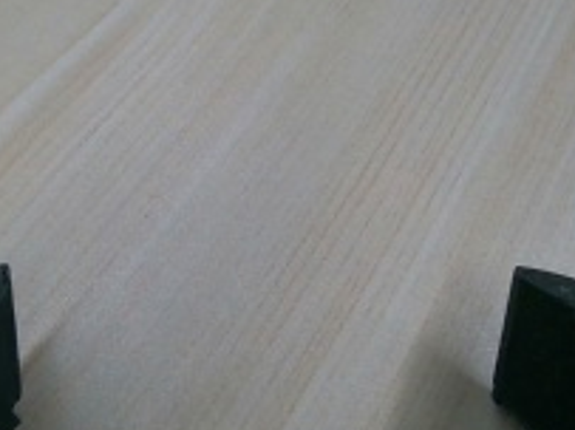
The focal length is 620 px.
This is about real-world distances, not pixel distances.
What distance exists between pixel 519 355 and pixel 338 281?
1.38 inches

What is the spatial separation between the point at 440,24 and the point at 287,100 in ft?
0.149

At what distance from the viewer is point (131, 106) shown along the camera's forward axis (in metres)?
0.132

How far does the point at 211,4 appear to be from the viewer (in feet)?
0.497

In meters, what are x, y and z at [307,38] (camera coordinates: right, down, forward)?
(0.004, -0.041, 0.148)

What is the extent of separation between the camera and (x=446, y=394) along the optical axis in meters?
0.106

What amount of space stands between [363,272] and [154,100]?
0.058 meters

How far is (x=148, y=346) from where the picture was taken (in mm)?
103

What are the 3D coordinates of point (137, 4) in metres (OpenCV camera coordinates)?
(-0.037, -0.051, 0.149)

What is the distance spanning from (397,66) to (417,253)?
4.9 centimetres

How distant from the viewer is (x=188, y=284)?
111 millimetres

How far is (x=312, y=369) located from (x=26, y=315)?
0.051 meters

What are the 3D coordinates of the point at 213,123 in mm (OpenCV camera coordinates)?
(-16, -19, 132)

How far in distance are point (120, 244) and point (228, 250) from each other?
0.067 ft

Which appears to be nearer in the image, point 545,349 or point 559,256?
point 545,349

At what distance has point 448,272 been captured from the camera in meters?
0.119

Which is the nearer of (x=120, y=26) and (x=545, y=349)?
(x=545, y=349)

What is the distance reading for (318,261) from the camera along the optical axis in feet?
0.382

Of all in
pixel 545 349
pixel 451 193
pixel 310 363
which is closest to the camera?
pixel 545 349

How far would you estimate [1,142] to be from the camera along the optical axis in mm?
123

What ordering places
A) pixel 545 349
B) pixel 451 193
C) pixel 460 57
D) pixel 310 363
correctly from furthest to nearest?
pixel 460 57 → pixel 451 193 → pixel 310 363 → pixel 545 349

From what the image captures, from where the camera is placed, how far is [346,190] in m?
0.126

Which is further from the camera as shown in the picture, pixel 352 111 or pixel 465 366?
pixel 352 111
